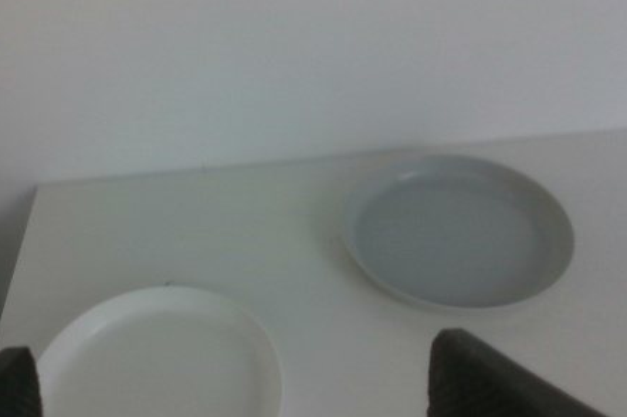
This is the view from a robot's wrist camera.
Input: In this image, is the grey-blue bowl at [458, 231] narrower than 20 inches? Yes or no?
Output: Yes.
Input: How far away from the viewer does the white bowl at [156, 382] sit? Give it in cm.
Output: 48.4 centimetres.
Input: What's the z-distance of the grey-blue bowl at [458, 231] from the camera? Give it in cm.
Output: 56.4 centimetres.
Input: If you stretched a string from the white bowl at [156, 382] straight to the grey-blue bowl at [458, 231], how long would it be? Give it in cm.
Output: 29.1 centimetres.
